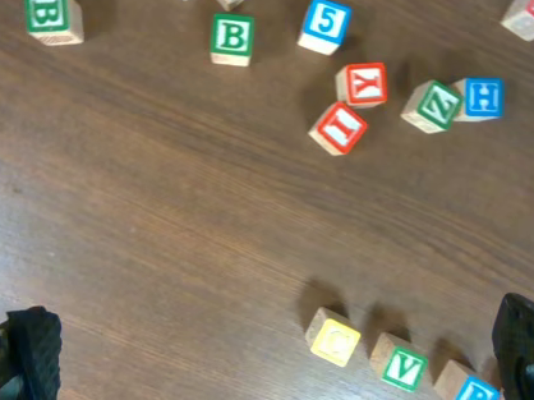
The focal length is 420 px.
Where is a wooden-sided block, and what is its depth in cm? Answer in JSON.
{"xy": [331, 334], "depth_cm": 32.2}
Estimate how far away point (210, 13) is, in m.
0.340
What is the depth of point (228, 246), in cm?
34.5
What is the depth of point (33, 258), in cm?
33.5
